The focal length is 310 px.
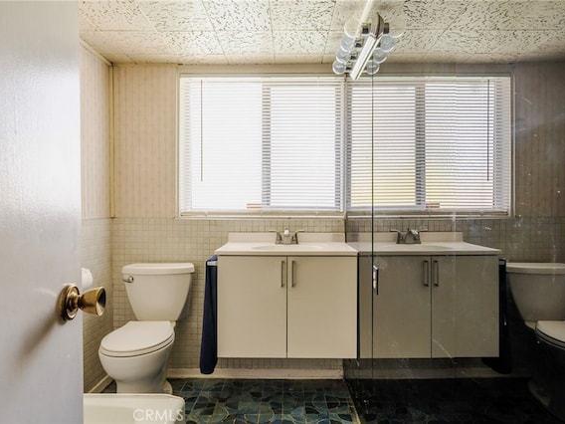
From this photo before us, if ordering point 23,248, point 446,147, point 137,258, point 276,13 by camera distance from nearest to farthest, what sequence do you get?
point 23,248 → point 446,147 → point 276,13 → point 137,258

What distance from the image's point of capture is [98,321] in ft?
6.79

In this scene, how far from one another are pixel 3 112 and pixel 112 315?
2159 mm

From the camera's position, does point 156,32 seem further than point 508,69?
Yes

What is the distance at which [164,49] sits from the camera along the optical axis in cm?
202

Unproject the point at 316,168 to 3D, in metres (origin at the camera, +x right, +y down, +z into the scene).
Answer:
(0.25, -0.31, 2.26)

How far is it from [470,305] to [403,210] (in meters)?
0.58

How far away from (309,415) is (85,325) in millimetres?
1439

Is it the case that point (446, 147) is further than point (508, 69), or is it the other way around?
point (446, 147)

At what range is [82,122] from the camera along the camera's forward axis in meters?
1.91

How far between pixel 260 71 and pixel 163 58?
0.66 metres

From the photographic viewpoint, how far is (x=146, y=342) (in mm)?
1687

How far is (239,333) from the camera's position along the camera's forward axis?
180 cm

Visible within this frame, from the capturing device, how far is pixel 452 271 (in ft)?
3.09

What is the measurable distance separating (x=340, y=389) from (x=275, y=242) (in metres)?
1.05

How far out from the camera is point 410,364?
118 cm

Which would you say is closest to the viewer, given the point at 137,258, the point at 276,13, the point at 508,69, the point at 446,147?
the point at 508,69

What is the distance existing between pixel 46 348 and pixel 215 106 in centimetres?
201

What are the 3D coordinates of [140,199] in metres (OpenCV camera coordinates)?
(-1.01, -0.09, 2.24)

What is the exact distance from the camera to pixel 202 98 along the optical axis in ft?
7.43

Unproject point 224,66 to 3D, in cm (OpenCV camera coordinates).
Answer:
(-41, -104, 223)

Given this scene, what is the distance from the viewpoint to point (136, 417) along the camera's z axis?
3.80 ft

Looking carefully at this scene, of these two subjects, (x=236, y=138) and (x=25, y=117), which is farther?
(x=236, y=138)
